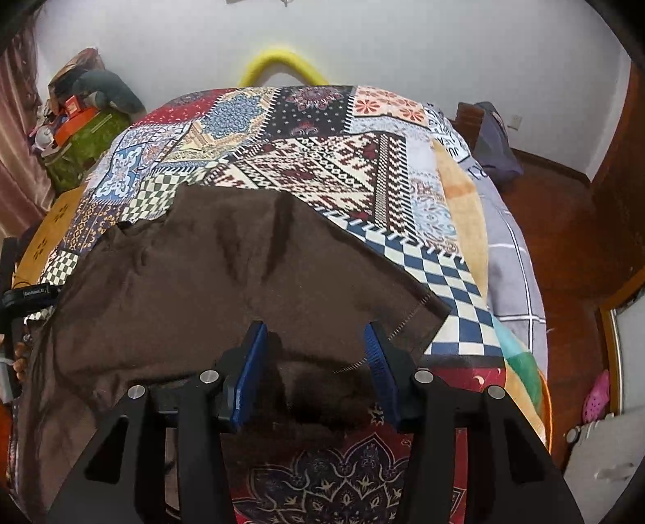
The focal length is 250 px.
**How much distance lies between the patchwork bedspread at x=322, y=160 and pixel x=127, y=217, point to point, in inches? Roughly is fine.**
12 in

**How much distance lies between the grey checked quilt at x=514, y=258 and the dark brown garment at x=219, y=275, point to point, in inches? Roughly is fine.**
11 in

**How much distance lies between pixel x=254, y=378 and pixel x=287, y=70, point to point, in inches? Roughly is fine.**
50 in

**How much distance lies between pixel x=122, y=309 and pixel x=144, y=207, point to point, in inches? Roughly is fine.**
10 in

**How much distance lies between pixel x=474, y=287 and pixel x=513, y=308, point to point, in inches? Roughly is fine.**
4 in

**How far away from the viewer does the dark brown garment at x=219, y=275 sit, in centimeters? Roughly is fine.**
15 cm

